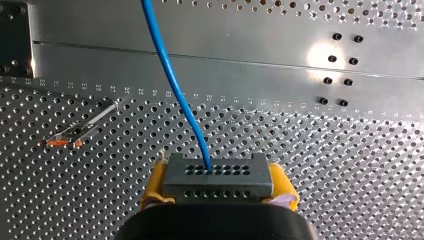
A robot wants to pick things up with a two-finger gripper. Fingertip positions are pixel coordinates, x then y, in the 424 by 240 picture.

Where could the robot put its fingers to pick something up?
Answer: [[48, 123], [104, 143]]

